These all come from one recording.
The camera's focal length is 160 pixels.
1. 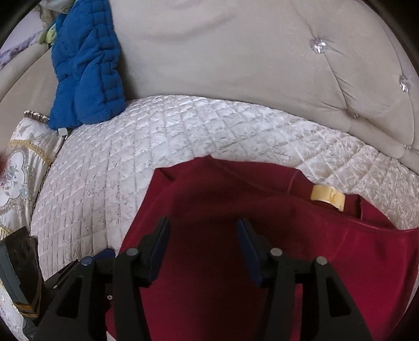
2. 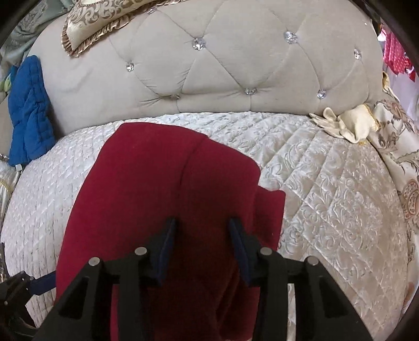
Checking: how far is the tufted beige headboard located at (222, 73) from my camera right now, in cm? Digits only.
23.7
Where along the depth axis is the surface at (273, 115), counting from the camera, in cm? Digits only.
28.1
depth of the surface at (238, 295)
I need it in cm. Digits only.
9.3
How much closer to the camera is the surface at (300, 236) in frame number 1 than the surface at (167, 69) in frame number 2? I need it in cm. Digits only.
13.7
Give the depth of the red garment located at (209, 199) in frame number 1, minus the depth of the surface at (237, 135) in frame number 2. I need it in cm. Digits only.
-10.1
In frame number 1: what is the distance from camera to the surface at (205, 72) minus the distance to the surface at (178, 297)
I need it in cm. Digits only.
16.0
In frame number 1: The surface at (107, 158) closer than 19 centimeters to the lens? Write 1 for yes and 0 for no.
0
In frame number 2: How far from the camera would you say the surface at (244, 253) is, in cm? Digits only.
7.5
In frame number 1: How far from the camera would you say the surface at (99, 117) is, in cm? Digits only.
35.6
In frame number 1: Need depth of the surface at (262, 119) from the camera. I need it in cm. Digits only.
23.3
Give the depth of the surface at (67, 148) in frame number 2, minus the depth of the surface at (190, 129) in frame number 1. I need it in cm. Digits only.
9.5
